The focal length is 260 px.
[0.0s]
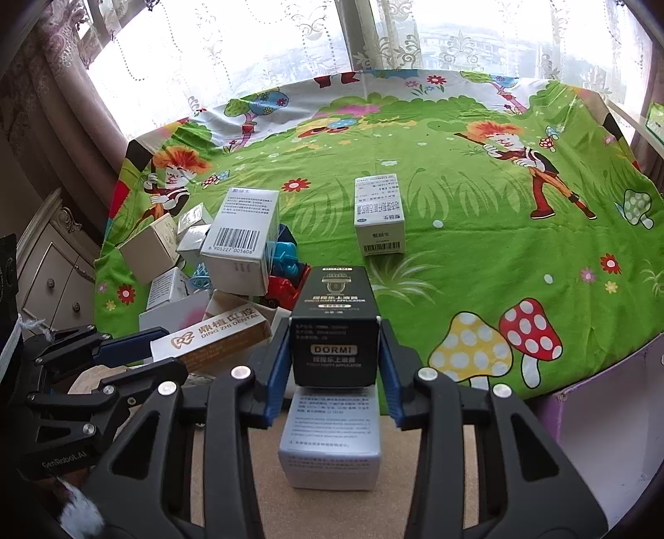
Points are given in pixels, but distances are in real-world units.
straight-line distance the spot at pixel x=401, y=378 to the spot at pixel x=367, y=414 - 0.038 meters
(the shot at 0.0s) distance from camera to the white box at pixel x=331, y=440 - 0.084 meters
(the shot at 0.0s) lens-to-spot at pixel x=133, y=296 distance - 0.268 meters
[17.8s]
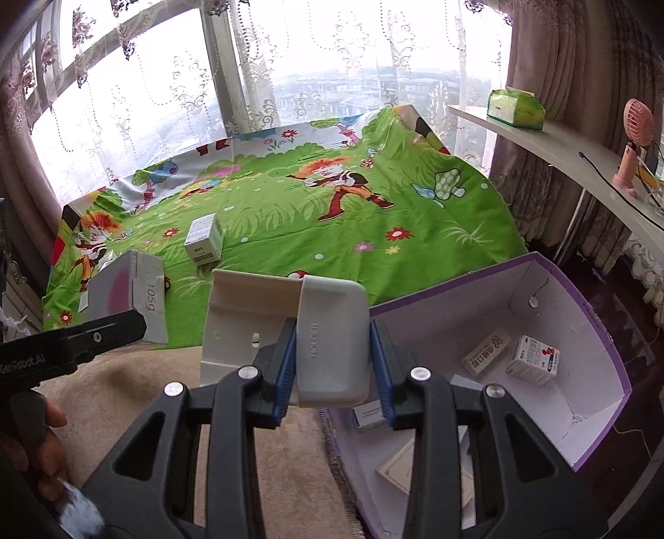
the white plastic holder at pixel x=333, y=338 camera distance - 0.106 meters
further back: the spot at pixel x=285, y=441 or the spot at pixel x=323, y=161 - The spot at pixel x=323, y=161
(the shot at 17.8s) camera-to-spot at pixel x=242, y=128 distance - 0.655 meters
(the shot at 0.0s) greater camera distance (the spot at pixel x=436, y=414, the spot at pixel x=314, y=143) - The spot at pixel x=314, y=143
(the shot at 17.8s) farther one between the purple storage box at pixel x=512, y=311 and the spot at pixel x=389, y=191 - The spot at pixel x=389, y=191
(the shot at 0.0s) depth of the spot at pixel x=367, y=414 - 0.097 meters
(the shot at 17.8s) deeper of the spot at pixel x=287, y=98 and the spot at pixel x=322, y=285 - The spot at pixel x=287, y=98
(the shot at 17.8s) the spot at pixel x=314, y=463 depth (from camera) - 0.124 meters
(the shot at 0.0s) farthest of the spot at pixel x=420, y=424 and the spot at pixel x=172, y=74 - The spot at pixel x=172, y=74
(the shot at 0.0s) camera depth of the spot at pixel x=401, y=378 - 0.075 meters
